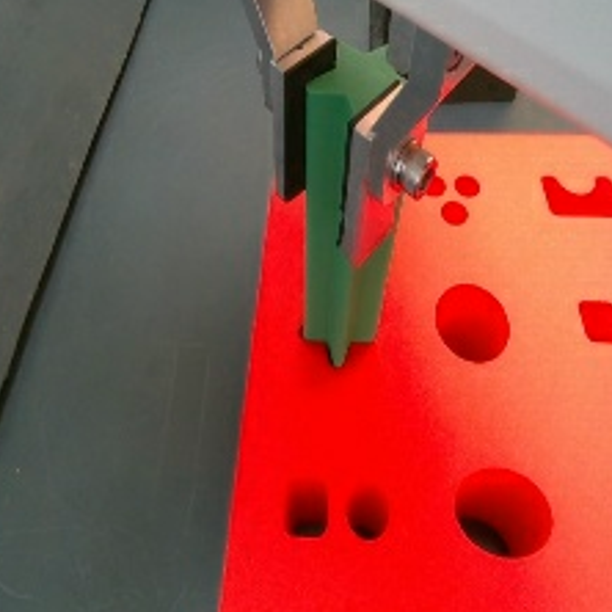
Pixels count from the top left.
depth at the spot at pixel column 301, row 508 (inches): 7.8
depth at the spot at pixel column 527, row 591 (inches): 6.4
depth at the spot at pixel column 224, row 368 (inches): 10.7
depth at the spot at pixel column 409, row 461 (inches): 7.4
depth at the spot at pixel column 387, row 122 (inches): 4.4
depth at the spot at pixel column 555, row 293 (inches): 8.8
